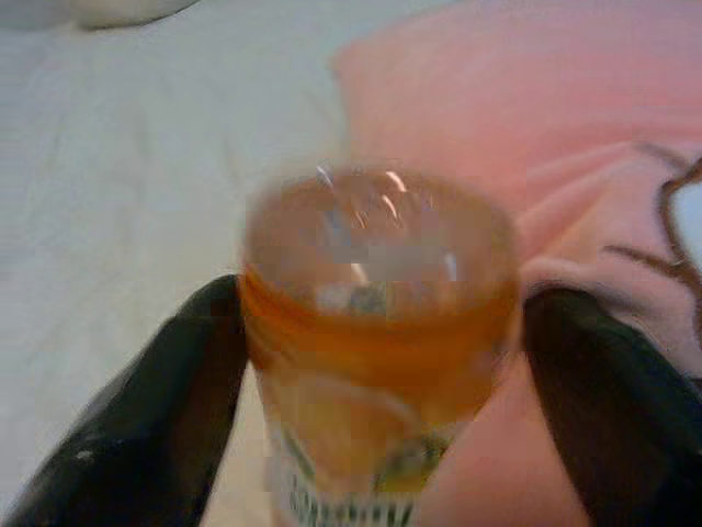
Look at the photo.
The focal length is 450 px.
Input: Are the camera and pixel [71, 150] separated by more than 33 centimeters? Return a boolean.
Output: true
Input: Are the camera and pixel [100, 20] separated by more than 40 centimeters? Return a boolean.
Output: true
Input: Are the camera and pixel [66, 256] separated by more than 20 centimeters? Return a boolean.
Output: true
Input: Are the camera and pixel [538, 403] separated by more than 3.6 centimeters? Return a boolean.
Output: true
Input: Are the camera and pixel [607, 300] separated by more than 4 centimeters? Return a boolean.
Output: true
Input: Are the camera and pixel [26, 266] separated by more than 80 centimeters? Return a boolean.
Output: false
